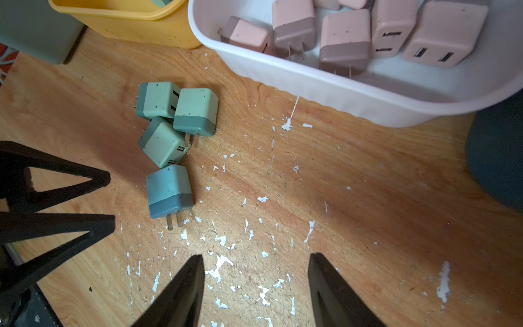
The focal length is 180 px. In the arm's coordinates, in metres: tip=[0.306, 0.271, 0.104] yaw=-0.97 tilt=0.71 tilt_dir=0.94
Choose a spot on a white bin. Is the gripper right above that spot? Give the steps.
White bin: at (431, 97)
Going straight down, the gripper lands at: (281, 233)
Error right in the picture: about 0.135 m
Error up in the picture: about 0.114 m
Picture right, in the arm's axes = (cos(yaw), sin(yaw)) = (cos(-0.97), sin(-0.97)) = (0.565, -0.825)
Picture up, in the arm's axes = (-sin(yaw), cos(yaw)) = (0.825, 0.565)
Move = error right * picture right + error up * picture up = 0.135 * (0.565, -0.825) + 0.114 * (0.825, 0.565) = (0.170, -0.047) m
Target = tip + move = (0.306, 0.271) + (0.170, -0.047) = (0.476, 0.224) m
Distance to move = sqrt(0.170^2 + (-0.047)^2) = 0.176 m
Lined up (within 0.02 m)? 0.176 >= 0.02, so no
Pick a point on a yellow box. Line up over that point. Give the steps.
Yellow box: at (133, 21)
Going straight down, the gripper lands at: (281, 233)
Error right in the picture: about -0.151 m
Error up in the picture: about 0.209 m
Picture right, in the arm's axes = (cos(yaw), sin(yaw)) = (cos(-0.97), sin(-0.97)) = (0.565, -0.825)
Picture up, in the arm's axes = (-sin(yaw), cos(yaw)) = (0.825, 0.565)
Move = error right * picture right + error up * picture up = -0.151 * (0.565, -0.825) + 0.209 * (0.825, 0.565) = (0.087, 0.243) m
Target = tip + move = (0.306, 0.271) + (0.087, 0.243) = (0.393, 0.514) m
Distance to move = sqrt(0.087^2 + 0.243^2) = 0.258 m
Lined up to begin with (within 0.02 m)? 0.258 >= 0.02, so no
